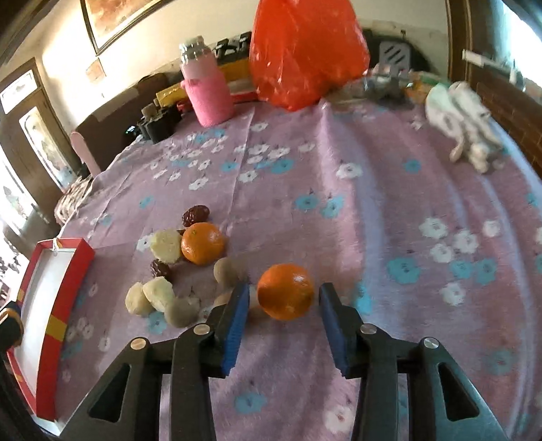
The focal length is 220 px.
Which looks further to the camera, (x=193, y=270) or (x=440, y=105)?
(x=440, y=105)

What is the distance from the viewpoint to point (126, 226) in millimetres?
249

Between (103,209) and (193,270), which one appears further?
(103,209)

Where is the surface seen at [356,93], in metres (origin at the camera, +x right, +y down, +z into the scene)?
(0.153, -0.236, 0.330)

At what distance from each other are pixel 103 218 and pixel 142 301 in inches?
9.04

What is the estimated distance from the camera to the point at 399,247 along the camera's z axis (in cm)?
14.6

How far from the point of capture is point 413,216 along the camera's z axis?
16.0 cm

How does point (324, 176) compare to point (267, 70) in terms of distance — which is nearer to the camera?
point (324, 176)

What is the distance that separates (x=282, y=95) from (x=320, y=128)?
0.115 m

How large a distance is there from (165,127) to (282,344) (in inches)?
19.15

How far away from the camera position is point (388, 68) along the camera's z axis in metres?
0.282

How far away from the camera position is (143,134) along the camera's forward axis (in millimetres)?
468

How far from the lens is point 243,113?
0.392 m

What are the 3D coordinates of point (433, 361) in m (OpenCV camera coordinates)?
(0.057, 0.049, 0.049)

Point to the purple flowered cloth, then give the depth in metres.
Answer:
(347, 207), 0.170 metres

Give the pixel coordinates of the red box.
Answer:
(52,307)

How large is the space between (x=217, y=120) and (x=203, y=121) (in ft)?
0.102

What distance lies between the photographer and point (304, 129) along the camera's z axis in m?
0.292

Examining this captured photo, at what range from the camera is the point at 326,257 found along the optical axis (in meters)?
0.157
